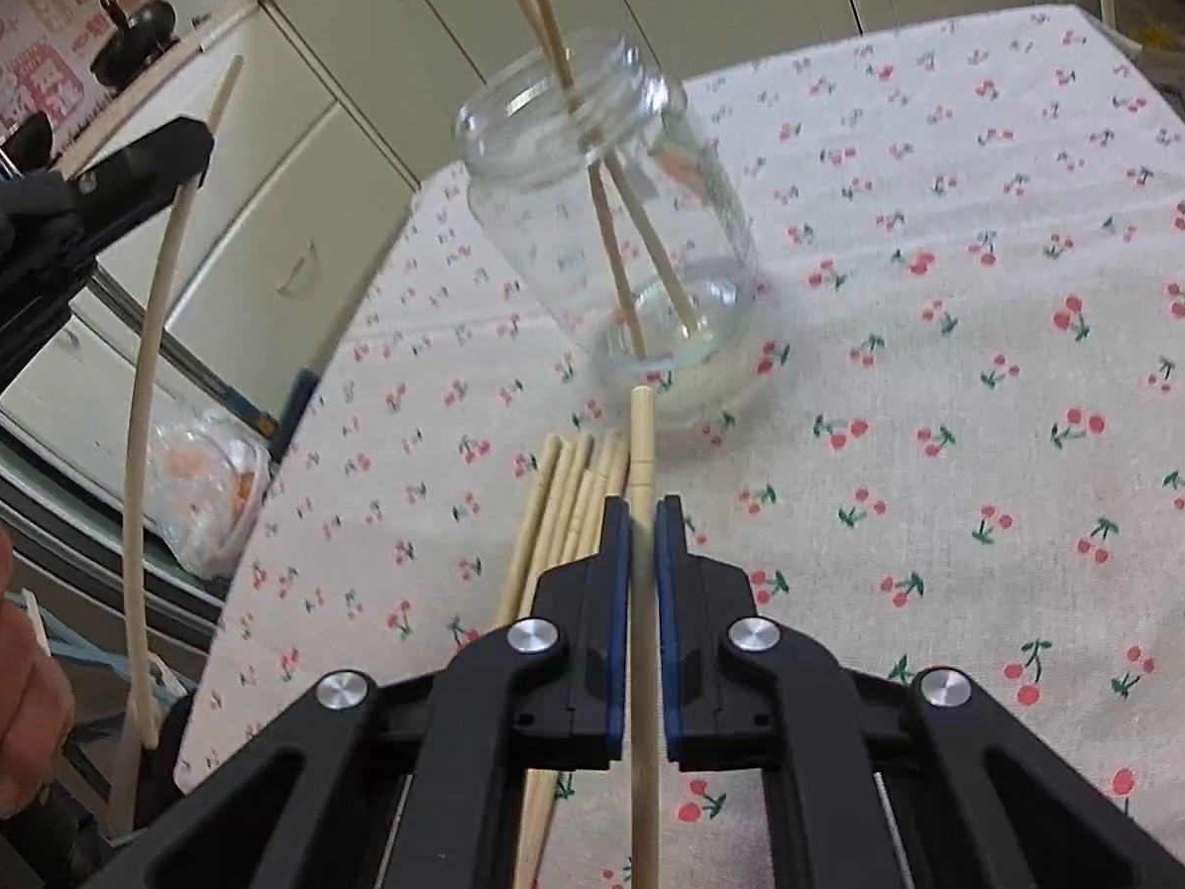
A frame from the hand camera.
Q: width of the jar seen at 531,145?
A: Close to 7.8 centimetres.
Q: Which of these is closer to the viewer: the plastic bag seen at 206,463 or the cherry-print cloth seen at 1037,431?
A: That's the cherry-print cloth.
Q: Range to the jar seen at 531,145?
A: Roughly 17.0 centimetres from the viewpoint.
